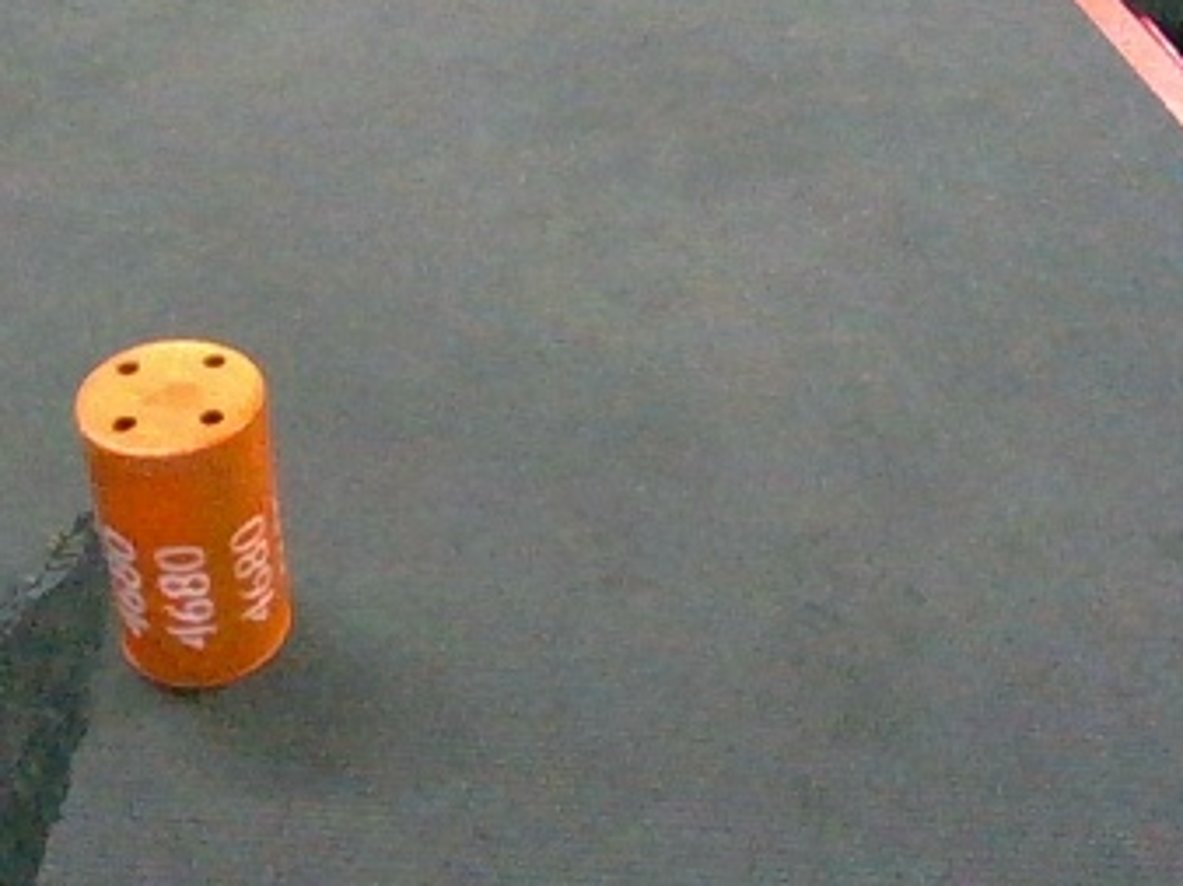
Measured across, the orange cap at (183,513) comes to 4.2 cm.
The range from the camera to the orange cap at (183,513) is 33.0 cm.
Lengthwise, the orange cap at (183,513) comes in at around 9.0 cm.
